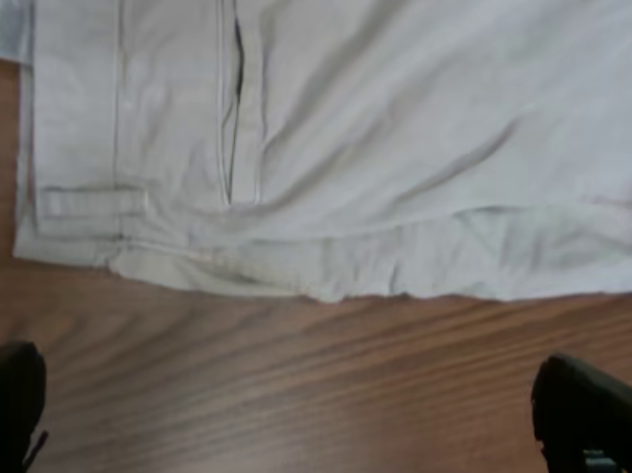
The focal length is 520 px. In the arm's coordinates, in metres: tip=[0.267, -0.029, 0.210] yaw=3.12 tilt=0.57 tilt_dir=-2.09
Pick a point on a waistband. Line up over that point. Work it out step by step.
Waistband: pixel (76, 74)
Spot straight below the gripper: (184, 259)
Gap right in the image ~ -0.056 m
Gap up in the image ~ 0.093 m
Image right, in the arm's axes = (cos(yaw), sin(yaw)) = (cos(3.12), sin(3.12)) = (-1.000, 0.022)
Image up, in the arm's axes = (-sin(yaw), cos(yaw)) = (-0.022, -1.000)
Move = gap right * image right + gap up * image up = -0.056 * (-1.000, 0.022) + 0.093 * (-0.022, -1.000) = (0.054, -0.094) m
New position = tip + move = (0.267, -0.029) + (0.054, -0.094) = (0.321, -0.123) m
Distance to move = sqrt(0.054**2 + (-0.094)**2) = 0.108 m
Lined up to begin with (within 0.02 m)? 0.108 >= 0.02, so no
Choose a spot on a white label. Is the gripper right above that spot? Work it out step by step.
White label: pixel (2, 16)
Spot straight below the gripper: (184, 259)
Gap right in the image ~ -0.095 m
Gap up in the image ~ 0.125 m
Image right, in the arm's axes = (cos(yaw), sin(yaw)) = (cos(3.12), sin(3.12)) = (-1.000, 0.022)
Image up, in the arm's axes = (-sin(yaw), cos(yaw)) = (-0.022, -1.000)
Move = gap right * image right + gap up * image up = -0.095 * (-1.000, 0.022) + 0.125 * (-0.022, -1.000) = (0.092, -0.127) m
New position = tip + move = (0.267, -0.029) + (0.092, -0.127) = (0.359, -0.156) m
Distance to move = sqrt(0.092**2 + (-0.127)**2) = 0.157 m
Lined up (within 0.02 m)? 0.157 >= 0.02, so no
